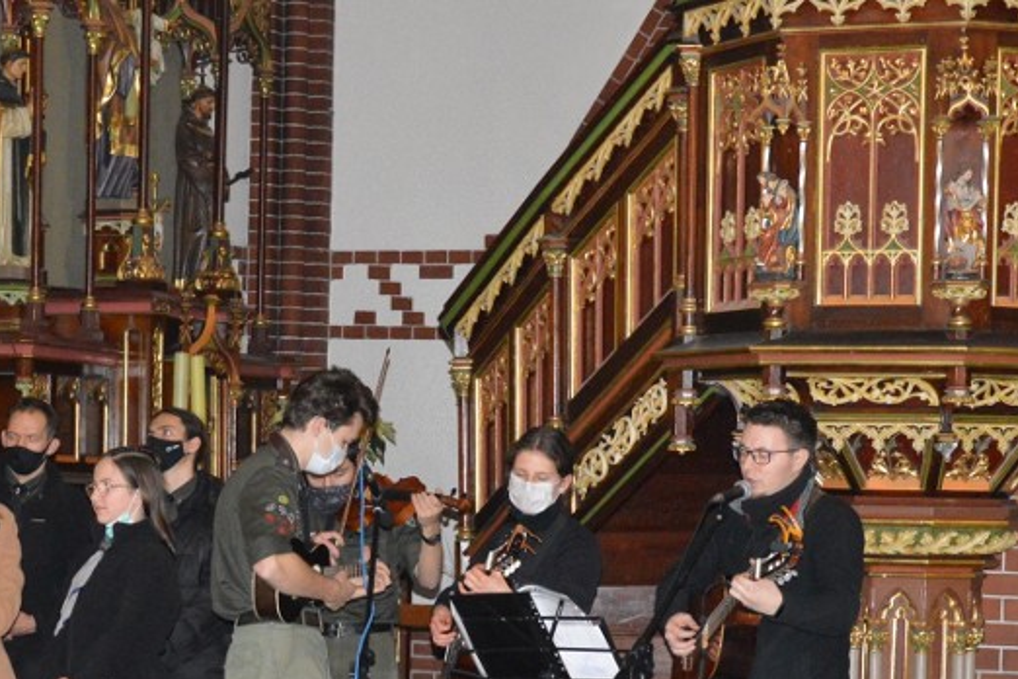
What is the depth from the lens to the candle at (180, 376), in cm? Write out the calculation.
Edge pixels: (181, 351), (181, 408)
Actual size parallel to the image plane: about 30.6 cm
Apparent size = 408 - 351 = 57 px
Focal length: about 2580 px
Distance from the camera = focal length * actual size / apparent size = 2580 * 30.6 / 57 = 1385.1 cm
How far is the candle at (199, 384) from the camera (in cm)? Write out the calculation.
Edge pixels: (199, 353), (199, 419)
Actual size parallel to the image plane: about 35.3 cm
Apparent size = 419 - 353 = 66 px
Distance from the camera = focal length * actual size / apparent size = 2580 * 35.3 / 66 = 1379.9 cm
